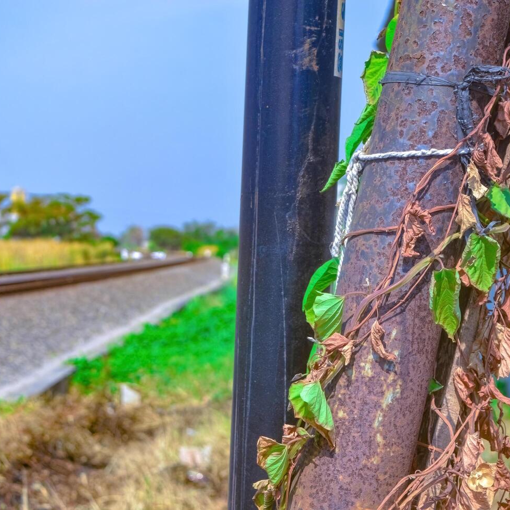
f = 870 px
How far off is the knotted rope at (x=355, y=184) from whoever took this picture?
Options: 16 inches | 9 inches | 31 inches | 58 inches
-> 31 inches
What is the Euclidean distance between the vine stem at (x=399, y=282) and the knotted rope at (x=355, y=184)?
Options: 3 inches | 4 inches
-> 4 inches
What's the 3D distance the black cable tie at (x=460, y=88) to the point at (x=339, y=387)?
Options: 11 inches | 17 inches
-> 11 inches
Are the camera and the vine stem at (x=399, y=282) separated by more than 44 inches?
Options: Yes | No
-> No
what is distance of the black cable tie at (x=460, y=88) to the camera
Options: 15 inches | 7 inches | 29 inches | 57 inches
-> 29 inches
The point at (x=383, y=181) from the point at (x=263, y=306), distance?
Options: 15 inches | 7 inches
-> 7 inches
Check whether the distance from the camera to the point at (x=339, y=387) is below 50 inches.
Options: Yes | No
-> Yes
